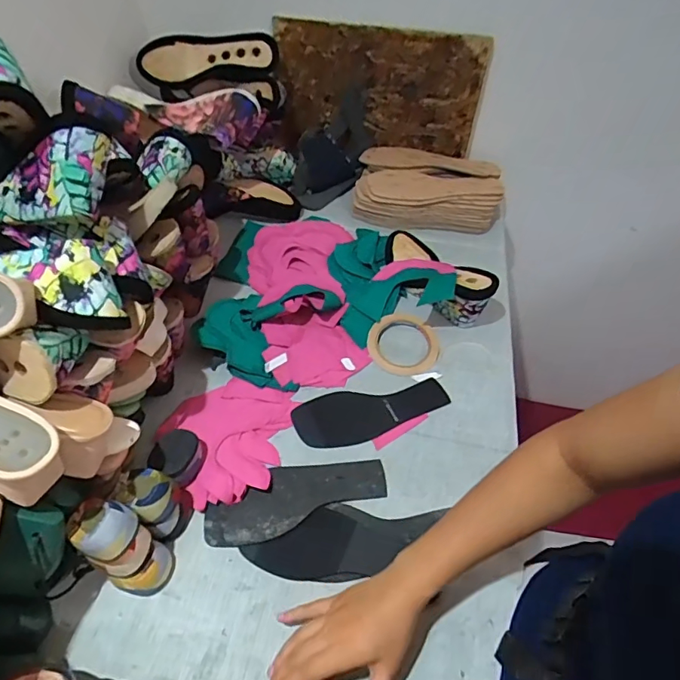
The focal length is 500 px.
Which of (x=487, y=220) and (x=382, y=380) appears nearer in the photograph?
(x=382, y=380)

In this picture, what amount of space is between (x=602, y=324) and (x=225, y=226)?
3.142ft

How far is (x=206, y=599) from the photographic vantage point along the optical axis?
51.5 cm

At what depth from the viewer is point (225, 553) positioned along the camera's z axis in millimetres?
541

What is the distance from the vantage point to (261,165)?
0.907 meters

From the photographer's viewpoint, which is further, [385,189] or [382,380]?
[385,189]

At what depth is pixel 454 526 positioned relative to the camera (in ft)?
1.448

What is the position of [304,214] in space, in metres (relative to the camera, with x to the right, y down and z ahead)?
(-0.065, -0.234, 0.930)

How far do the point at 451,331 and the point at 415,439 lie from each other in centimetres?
19.9

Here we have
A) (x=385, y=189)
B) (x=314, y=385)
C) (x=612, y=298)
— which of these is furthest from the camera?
(x=612, y=298)

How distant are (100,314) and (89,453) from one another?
12.8 cm

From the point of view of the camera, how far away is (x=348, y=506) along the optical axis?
569mm

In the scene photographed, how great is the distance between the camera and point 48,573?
447 millimetres

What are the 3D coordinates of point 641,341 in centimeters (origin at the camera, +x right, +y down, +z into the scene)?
(75.9, 0.5, 125.7)

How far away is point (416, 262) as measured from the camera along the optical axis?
2.661ft

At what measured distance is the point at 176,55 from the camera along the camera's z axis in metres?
0.873

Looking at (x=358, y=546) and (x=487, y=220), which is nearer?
(x=358, y=546)

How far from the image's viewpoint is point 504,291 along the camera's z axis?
75.7cm

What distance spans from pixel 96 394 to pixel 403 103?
753 mm

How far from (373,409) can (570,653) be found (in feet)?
1.135

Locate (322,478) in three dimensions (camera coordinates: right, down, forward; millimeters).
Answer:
(-21, 164, 591)

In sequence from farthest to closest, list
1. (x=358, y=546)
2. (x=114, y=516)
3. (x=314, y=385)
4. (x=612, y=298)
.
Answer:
(x=612, y=298)
(x=314, y=385)
(x=358, y=546)
(x=114, y=516)

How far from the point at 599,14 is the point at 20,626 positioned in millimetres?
1044
